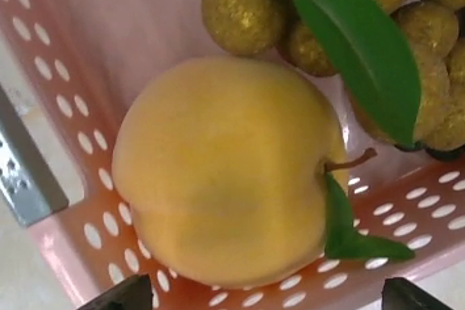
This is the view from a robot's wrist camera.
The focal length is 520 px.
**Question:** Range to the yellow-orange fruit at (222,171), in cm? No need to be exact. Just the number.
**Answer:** 15

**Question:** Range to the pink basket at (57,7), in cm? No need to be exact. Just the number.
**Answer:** 21

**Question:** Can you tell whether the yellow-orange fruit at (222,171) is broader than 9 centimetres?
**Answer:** No

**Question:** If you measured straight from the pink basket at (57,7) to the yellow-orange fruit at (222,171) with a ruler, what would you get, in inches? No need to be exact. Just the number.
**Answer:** 5

